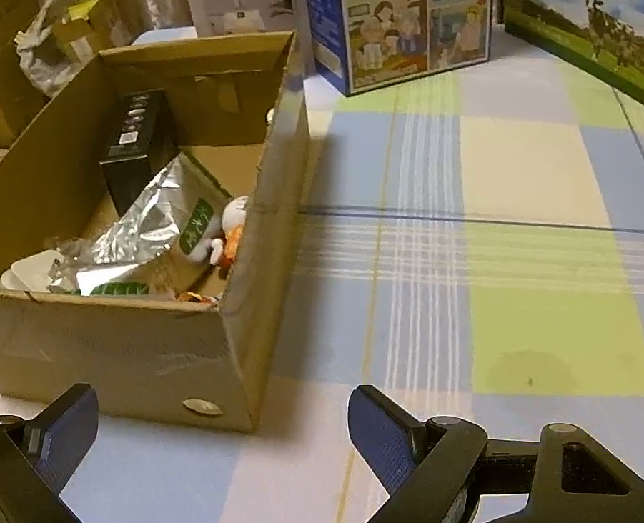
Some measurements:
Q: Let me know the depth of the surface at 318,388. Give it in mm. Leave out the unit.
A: 360
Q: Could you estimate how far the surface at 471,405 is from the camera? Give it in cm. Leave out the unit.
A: 34.3
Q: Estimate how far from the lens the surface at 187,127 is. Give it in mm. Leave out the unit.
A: 554
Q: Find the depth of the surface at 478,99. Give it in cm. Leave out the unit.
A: 60.8
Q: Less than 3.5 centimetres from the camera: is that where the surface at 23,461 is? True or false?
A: false
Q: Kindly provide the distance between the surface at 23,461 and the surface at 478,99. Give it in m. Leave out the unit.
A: 0.630
